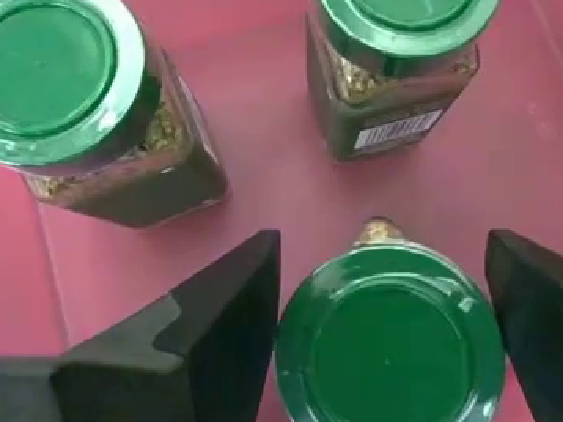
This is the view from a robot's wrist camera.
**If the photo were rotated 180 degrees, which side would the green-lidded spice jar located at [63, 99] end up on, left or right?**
right

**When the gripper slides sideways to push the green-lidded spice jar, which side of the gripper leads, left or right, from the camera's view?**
left

